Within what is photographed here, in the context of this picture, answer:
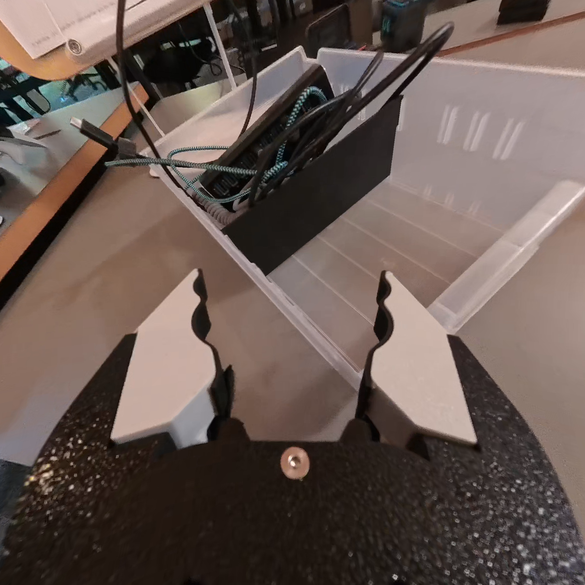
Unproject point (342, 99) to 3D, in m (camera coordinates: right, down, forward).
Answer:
(0.037, -0.141, 0.179)

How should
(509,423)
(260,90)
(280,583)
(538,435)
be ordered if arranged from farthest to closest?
(260,90)
(538,435)
(509,423)
(280,583)

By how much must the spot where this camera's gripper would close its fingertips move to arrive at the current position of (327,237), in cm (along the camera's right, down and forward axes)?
(3.6, -4.3, 10.7)

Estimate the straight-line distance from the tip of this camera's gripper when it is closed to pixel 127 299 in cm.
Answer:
24.3

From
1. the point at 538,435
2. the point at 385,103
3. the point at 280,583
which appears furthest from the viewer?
the point at 385,103

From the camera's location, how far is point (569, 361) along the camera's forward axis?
6.15 inches

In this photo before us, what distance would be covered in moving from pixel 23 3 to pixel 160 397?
0.449 meters

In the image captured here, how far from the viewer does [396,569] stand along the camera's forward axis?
0.124 ft

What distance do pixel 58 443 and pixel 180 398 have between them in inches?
1.03

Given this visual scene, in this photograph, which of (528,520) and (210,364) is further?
(210,364)

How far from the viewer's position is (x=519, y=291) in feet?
0.606

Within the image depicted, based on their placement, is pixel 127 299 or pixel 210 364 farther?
pixel 127 299

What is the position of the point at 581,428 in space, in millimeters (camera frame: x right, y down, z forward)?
(165, 78, 140)

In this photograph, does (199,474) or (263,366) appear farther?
(263,366)

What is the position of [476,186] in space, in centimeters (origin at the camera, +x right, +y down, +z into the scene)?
(15.6, -9.0, 20.9)

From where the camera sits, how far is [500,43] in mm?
352

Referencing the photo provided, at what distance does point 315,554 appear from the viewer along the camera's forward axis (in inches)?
1.53

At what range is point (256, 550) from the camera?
3.9cm

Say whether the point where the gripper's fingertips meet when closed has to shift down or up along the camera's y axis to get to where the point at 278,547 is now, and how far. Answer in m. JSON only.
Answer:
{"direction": "down", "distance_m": 0.056}

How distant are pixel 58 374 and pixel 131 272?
13.3 centimetres

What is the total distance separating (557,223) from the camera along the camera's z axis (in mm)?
152

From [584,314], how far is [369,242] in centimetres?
15.7

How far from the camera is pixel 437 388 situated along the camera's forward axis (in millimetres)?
69

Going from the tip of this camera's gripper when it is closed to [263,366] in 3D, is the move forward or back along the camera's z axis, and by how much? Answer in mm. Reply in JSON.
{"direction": "forward", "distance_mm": 56}

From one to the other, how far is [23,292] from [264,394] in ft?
1.354

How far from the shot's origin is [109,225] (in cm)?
38.9

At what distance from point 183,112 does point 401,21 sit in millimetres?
445
